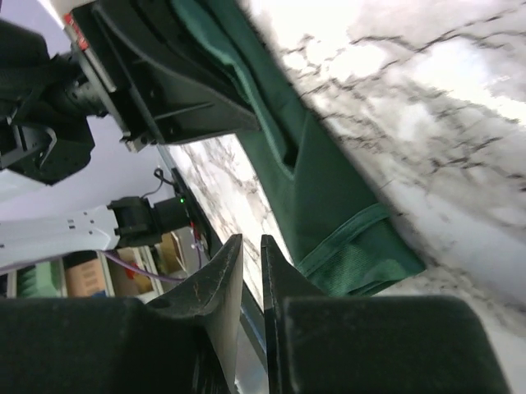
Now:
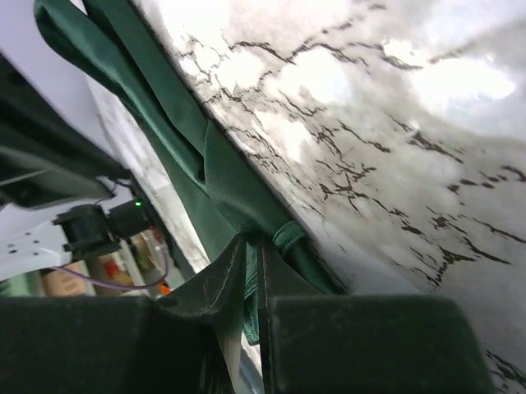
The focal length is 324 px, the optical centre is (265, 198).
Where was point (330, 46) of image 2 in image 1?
[474, 35]
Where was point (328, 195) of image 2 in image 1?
[438, 168]
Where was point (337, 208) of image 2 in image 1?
[446, 180]
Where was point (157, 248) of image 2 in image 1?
[192, 246]
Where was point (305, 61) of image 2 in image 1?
[439, 50]
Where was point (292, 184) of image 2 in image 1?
[396, 162]
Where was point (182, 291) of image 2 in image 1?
on the gripper
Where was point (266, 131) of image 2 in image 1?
[377, 115]
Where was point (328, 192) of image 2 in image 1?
[438, 165]
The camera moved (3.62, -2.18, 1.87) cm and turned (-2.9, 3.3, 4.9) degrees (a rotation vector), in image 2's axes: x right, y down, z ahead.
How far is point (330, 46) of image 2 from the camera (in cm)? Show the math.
In image 1: (474, 35)
Lens distortion: small
With the camera's turn undone = (474, 35) rotated by (2.9, -3.3, -4.9) degrees = (439, 3)
Disparity in x = 439 - 330 = 109 px
Pixels from centre = 439 - 265 = 174 px
Depth = (focal length * move right - pixels from centre * move ahead) / disparity = (324 * 3.62 - 174 * 1.87) / 109 = (1172.88 - 325.38) / 109 = 847.5 / 109 = 7.8 cm
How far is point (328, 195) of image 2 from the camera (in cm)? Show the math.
In image 1: (438, 168)
Lens distortion: small
With the camera's turn undone = (438, 168) rotated by (2.9, -3.3, -4.9) degrees = (412, 139)
Disparity in x = 412 - 328 = 84 px
Pixels from centre = 412 - 265 = 147 px
Depth = (focal length * move right - pixels from centre * move ahead) / disparity = (324 * 3.62 - 147 * 1.87) / 84 = (1172.88 - 274.89) / 84 = 897.99 / 84 = 10.7 cm
